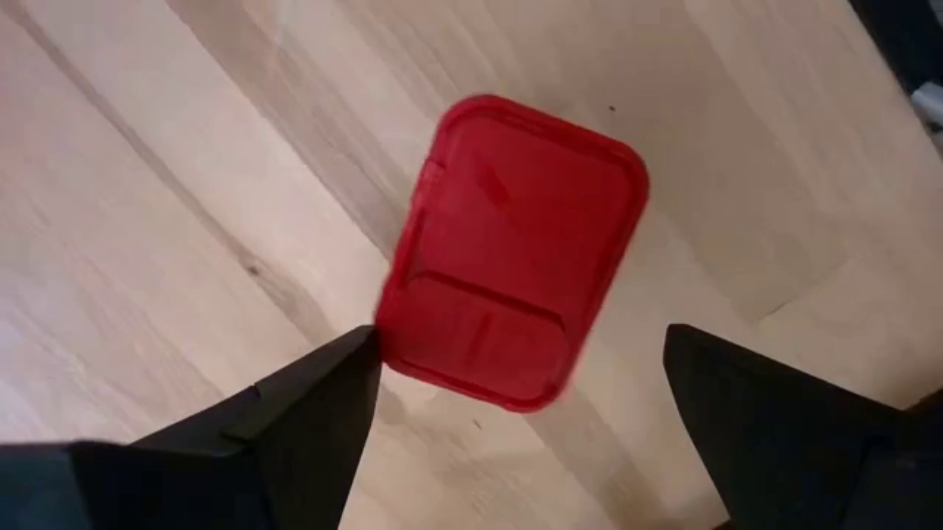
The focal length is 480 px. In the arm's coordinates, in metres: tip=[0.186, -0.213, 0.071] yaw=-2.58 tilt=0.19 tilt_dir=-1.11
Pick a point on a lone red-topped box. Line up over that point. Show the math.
Lone red-topped box: at (512, 251)
Spot straight below the gripper: (519, 352)
Offset right in the image ≈ -0.003 m
Offset up in the image ≈ 0.024 m
Image right, in the arm's axes = (cos(yaw), sin(yaw)) = (cos(-2.58), sin(-2.58)) = (-0.846, -0.533)
Image up, in the arm's axes = (-sin(yaw), cos(yaw)) = (0.533, -0.846)
Move = offset right * image right + offset up * image up = -0.003 * (-0.846, -0.533) + 0.024 * (0.533, -0.846) = (0.015, -0.019) m
Target = tip + move = (0.186, -0.213) + (0.015, -0.019) = (0.201, -0.232) m
Length of the move = sqrt(0.015^2 + (-0.019)^2) = 0.024 m
Already lined up (within 0.02 m)? 0.024 >= 0.02, so no
